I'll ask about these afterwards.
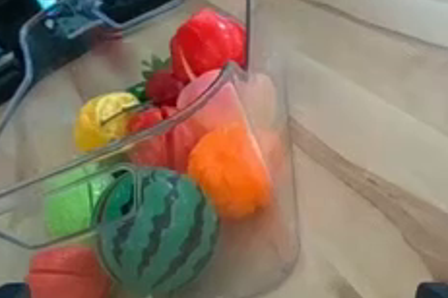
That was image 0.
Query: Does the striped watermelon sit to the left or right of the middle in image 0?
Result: left
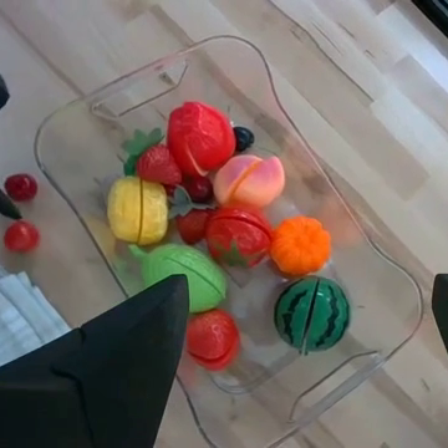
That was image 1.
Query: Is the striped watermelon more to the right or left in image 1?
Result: right
